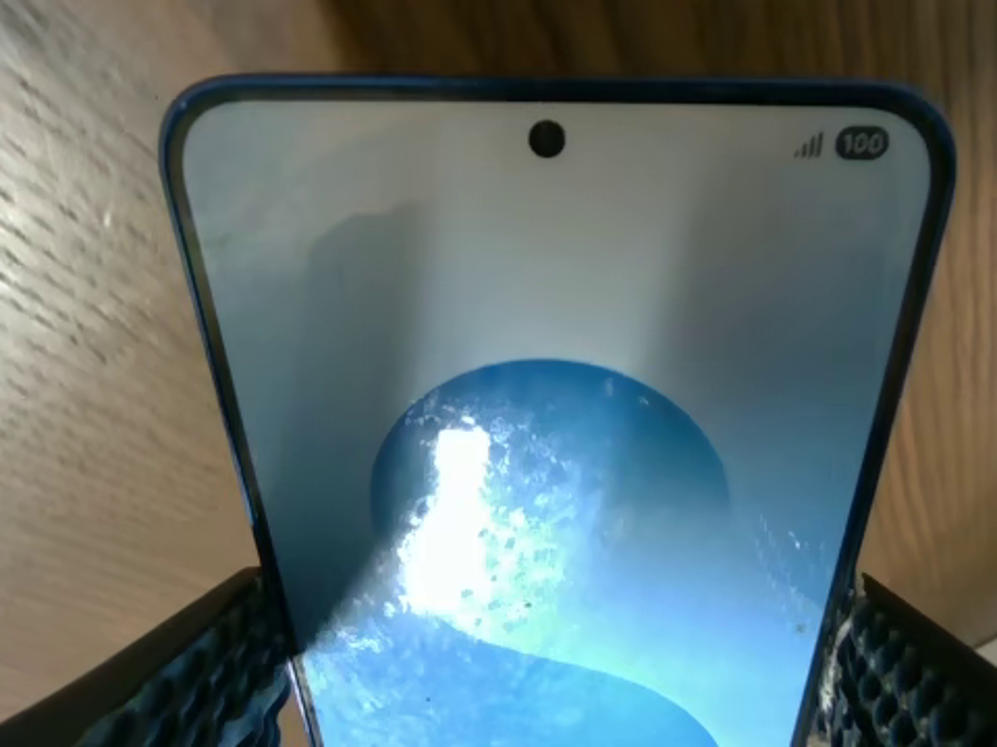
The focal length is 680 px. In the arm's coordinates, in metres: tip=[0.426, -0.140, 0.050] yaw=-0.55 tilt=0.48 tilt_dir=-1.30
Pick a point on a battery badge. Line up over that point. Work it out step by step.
Battery badge: pixel (863, 144)
Going straight down, the gripper lands at: (555, 612)
Error right in the image ≈ 0.030 m
Error up in the image ≈ 0.063 m
Image right, in the arm's axes = (cos(yaw), sin(yaw)) = (cos(-0.55), sin(-0.55)) = (0.853, -0.523)
Image up, in the arm's axes = (-sin(yaw), cos(yaw)) = (0.523, 0.853)
Move = error right × image right + error up × image up = 0.030 × (0.853, -0.523) + 0.063 × (0.523, 0.853) = (0.059, 0.038) m
Goal = tip + move = (0.426, -0.140) + (0.059, 0.038) = (0.485, -0.102) m
Length of the move = √(0.059² + 0.038²) = 0.070 m
Lined up before moving (within 0.02 m)? 0.070 ≥ 0.02, so no
